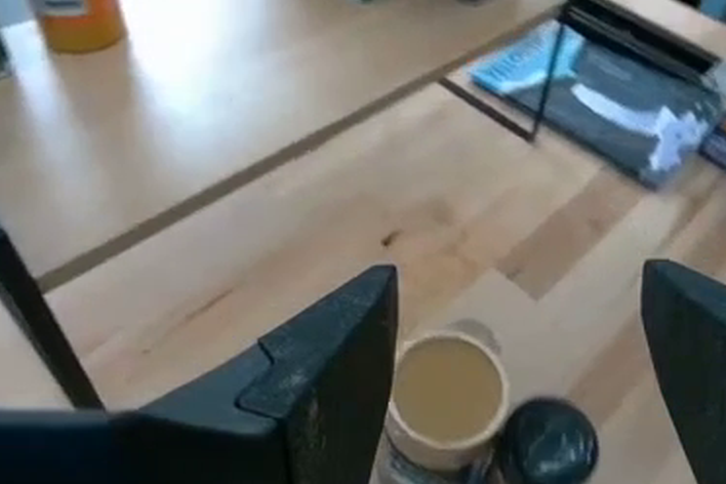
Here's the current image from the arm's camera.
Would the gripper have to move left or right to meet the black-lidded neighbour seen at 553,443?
Right!
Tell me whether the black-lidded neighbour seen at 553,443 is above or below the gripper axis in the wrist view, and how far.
About 15.2 cm down.
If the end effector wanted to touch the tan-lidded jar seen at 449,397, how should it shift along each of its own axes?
Should be 1.3 cm left, 13.6 cm down and 14.1 cm forward.
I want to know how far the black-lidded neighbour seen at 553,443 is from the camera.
It's 28.2 cm away.
